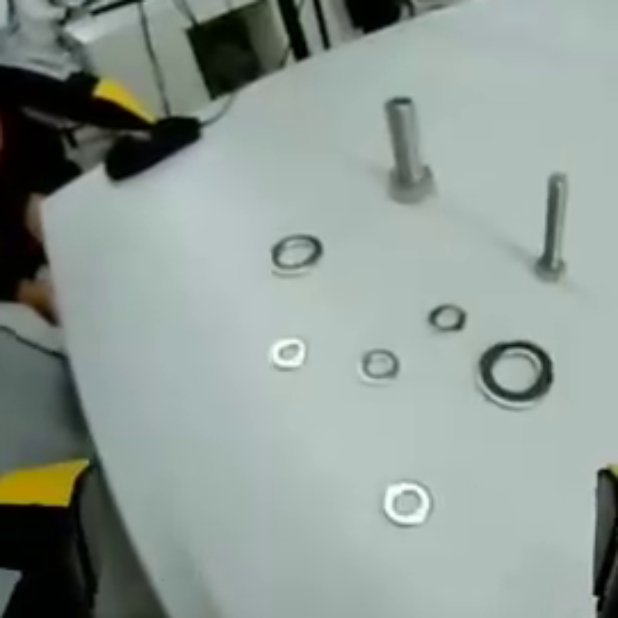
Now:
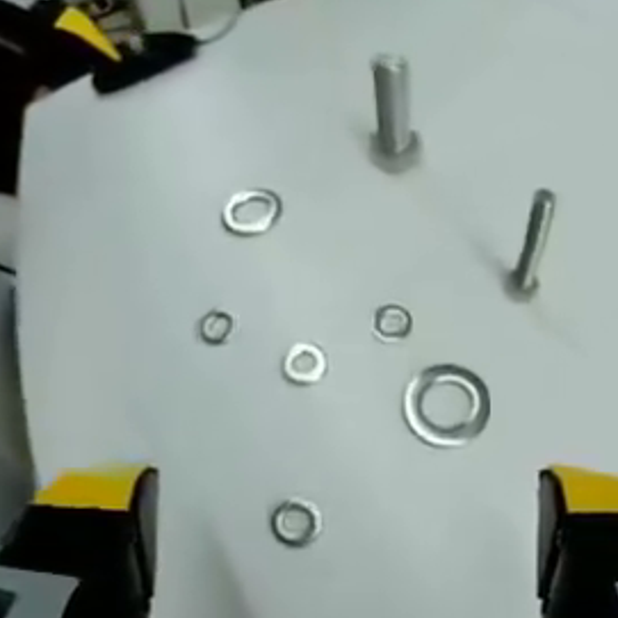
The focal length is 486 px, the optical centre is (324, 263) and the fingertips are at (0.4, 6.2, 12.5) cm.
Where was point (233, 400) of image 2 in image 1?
[319, 408]
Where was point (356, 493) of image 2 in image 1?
[454, 466]
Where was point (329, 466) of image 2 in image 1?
[424, 446]
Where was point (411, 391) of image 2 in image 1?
[480, 369]
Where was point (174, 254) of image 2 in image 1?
[230, 300]
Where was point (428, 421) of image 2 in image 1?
[503, 389]
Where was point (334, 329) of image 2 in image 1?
[396, 335]
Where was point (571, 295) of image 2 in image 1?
[593, 268]
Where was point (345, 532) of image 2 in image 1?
[448, 506]
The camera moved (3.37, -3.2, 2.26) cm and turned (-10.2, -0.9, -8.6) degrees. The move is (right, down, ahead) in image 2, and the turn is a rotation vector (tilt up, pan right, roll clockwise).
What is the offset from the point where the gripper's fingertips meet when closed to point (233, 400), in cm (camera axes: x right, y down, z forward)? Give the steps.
Match in image 1: (319, 408)
Lens distortion: small
Corrected for the turn = (319, 408) rotated by (10.2, 0.9, 8.6) degrees = (312, 316)
Shift in y = 316 - 400 = -84 px
Pixels from centre = 316 - 263 = 53 px
Depth = (focal length * move down - pixels from centre * move ahead) / shift = (486 * (-3.2) - 53 * 2.26) / (-84) = (-1555.2 - 119.78) / (-84) = -1674.98 / (-84) = 19.9 cm
Right of the camera ≈ -3.9 cm
Down from the camera ≈ 5.8 cm
Offset = (right, down, depth) - fingertips = (-3.9, 5.8, 19.9) - (0.4, 6.2, 12.5) = (-4.3, -0.4, 7.4) cm
Would closing now pinch that exact spot? no
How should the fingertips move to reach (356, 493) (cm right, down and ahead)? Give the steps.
Match in image 1: (454, 466)
Lens distortion: significant, but it mostly cancels in the depth
Corrected for the turn = (454, 466) rotated by (10.2, 0.9, 8.6) degrees = (431, 388)
Shift in y = 388 - 493 = -105 px
Pixels from centre = 388 - 263 = 125 px
Depth = (focal length * move down - pixels from centre * move ahead) / shift = (486 * (-3.2) - 125 * 2.26) / (-105) = (-1555.2 - 282.5) / (-105) = -1837.7 / (-105) = 17.5 cm
Right of the camera ≈ 1.3 cm
Down from the camera ≈ 9.0 cm
Offset = (right, down, depth) - fingertips = (1.3, 9.0, 17.5) - (0.4, 6.2, 12.5) = (0.9, 2.8, 5.0) cm
Would closing now pinch that exact spot? no
